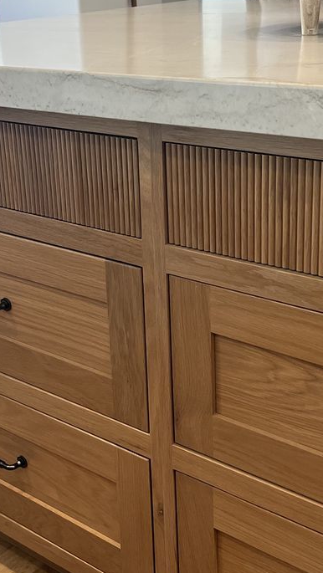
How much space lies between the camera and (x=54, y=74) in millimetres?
923

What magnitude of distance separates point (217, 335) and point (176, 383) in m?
0.10

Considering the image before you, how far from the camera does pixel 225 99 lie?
78 cm

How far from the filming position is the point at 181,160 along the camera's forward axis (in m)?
0.89

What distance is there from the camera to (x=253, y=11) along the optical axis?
151cm

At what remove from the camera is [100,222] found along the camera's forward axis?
3.27ft

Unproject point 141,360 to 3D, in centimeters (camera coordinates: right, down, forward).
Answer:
(-3, 9, 103)

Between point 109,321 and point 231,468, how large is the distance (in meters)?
0.24

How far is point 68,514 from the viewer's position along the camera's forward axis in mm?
1251

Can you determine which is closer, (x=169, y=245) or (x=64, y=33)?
(x=169, y=245)

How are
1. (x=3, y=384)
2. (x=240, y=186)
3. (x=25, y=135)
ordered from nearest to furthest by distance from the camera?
(x=240, y=186), (x=25, y=135), (x=3, y=384)

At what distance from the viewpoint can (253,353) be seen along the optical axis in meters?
0.91

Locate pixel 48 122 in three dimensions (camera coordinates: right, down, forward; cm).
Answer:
(-14, -20, 100)

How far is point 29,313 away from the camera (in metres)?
1.15

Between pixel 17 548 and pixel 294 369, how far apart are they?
0.81 metres

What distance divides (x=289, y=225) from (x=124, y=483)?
1.59 feet

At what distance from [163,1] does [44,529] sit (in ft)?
12.6

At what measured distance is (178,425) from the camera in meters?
1.02

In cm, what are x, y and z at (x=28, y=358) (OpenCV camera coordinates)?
(-20, 10, 119)

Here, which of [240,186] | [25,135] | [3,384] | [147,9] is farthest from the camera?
[147,9]

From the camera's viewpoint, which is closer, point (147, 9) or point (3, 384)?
point (3, 384)

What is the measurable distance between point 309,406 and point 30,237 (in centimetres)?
44
